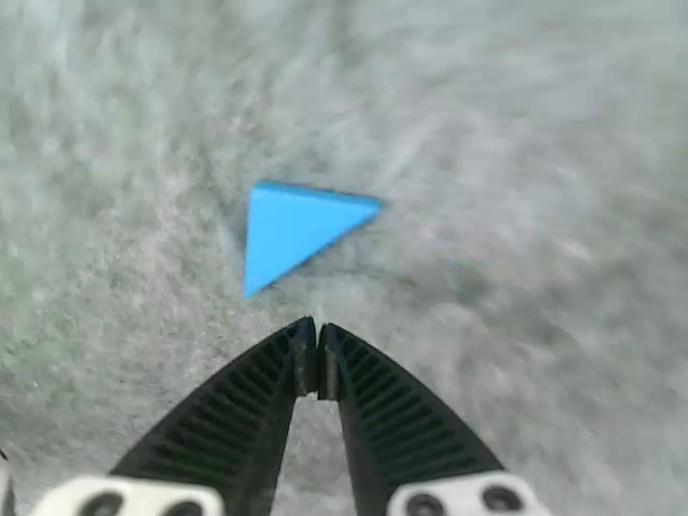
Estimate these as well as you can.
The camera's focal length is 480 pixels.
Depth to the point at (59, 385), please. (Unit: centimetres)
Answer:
16.9 cm, roughly.
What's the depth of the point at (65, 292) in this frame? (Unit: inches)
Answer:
The camera is 6.0 in from the point at (65, 292).
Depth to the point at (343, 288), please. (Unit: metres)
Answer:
It's about 0.147 m away.
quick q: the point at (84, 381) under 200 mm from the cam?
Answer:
Yes
